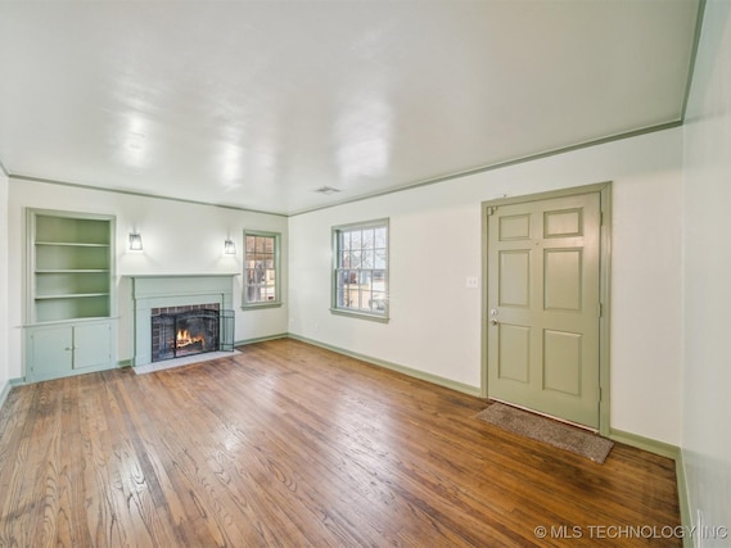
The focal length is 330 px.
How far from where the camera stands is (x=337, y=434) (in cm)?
288

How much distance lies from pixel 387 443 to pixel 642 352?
7.12 feet

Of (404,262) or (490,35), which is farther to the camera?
(404,262)

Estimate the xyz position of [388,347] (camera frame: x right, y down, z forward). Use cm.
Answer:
(32, 104, 474)

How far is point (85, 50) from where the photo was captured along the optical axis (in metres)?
1.71

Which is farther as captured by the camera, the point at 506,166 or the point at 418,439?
the point at 506,166

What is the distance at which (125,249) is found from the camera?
4.75 metres

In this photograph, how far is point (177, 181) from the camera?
4.25 meters

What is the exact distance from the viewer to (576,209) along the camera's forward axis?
3064 millimetres

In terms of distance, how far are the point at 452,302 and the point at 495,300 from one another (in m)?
0.52

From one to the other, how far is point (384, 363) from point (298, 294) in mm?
2443

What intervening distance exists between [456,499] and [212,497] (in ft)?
4.99

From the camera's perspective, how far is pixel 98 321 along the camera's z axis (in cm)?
447

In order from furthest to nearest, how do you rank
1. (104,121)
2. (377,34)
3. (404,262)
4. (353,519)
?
(404,262), (104,121), (353,519), (377,34)

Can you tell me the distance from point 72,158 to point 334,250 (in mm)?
3492

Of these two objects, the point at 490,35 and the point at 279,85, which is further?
the point at 279,85

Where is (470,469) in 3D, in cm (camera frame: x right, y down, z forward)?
(75, 139, 239)

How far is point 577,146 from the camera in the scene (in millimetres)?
3030

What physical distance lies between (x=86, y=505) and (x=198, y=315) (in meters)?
3.76

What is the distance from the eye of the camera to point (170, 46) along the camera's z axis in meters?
1.69

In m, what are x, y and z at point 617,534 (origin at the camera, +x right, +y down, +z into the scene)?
(1.36, 1.41, 1.84)

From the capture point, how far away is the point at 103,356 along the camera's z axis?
4.51 m

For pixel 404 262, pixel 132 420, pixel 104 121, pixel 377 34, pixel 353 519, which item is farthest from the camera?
pixel 404 262
